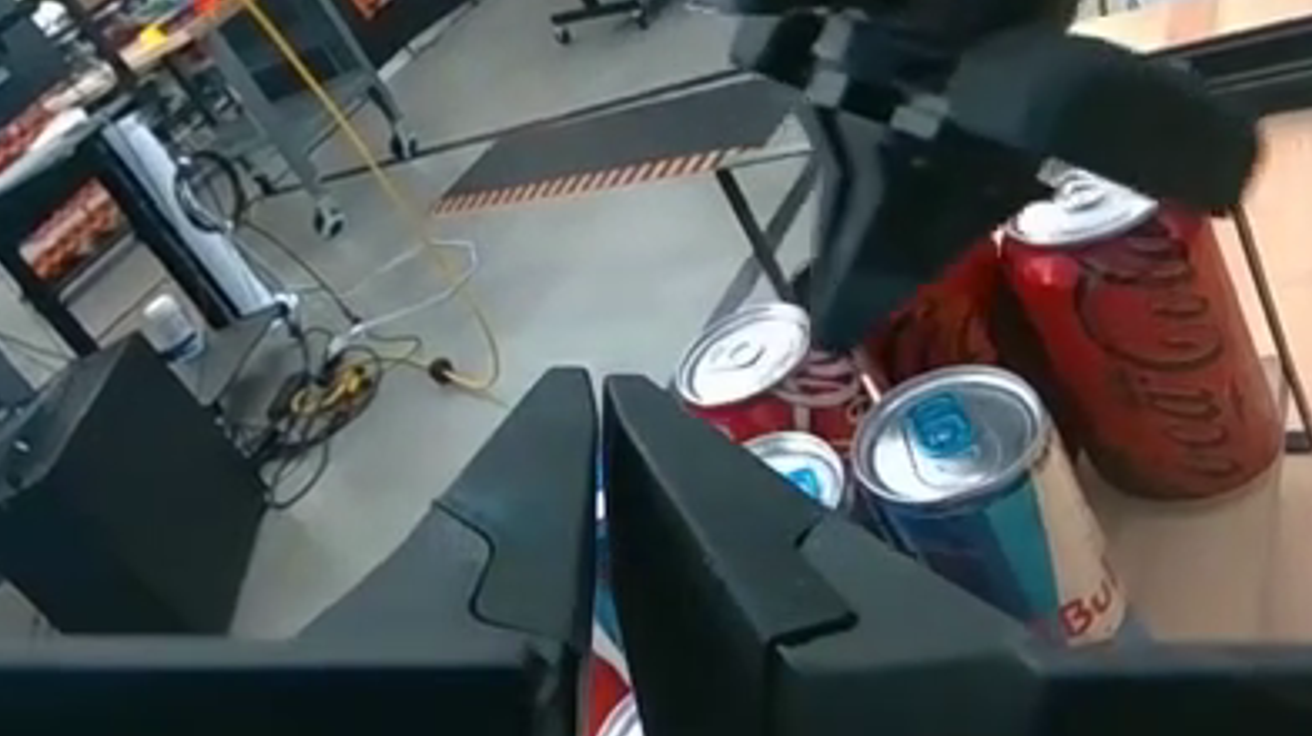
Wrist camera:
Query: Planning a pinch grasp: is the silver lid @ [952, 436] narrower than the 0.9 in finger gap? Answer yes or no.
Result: No.
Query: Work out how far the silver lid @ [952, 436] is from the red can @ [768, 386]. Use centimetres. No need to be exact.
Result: ~9 cm.
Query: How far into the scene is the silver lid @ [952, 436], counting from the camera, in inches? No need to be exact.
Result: ~12 in.
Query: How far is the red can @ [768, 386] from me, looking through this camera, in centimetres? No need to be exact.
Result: ~37 cm.
